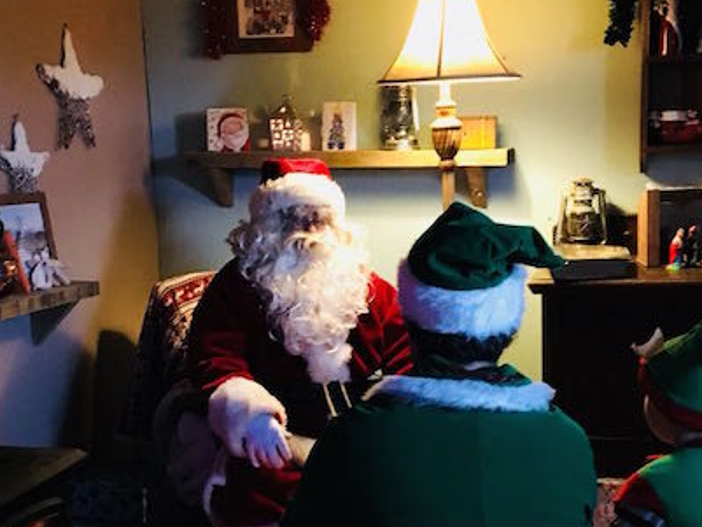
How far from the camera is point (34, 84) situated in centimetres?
355

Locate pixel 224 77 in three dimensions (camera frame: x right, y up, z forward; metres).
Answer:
(-0.45, 0.66, 4.22)

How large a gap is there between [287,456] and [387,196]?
161 centimetres

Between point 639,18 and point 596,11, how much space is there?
0.16 m

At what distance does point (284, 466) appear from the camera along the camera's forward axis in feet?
9.17

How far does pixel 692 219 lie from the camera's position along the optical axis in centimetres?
388

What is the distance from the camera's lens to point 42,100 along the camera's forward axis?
3.60 m

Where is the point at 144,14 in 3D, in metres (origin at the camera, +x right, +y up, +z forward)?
(-0.74, 0.89, 4.27)

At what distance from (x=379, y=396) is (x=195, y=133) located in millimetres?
2640

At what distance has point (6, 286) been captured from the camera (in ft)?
10.2

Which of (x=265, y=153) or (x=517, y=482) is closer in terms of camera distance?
(x=517, y=482)

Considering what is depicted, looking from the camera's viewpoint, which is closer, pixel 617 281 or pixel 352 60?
pixel 617 281

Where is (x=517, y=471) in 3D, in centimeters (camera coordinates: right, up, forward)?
(24, -31, 172)

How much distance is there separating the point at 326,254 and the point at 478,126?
1.11 meters

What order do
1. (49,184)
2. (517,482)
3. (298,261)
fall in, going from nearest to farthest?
(517,482), (298,261), (49,184)

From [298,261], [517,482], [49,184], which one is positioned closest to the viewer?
[517,482]

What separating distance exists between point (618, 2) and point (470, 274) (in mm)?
2196

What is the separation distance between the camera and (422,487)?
1.69 meters

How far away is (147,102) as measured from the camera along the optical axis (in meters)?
4.28

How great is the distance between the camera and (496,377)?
177 cm

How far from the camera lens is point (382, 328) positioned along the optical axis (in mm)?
3269

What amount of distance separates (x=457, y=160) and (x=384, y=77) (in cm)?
38
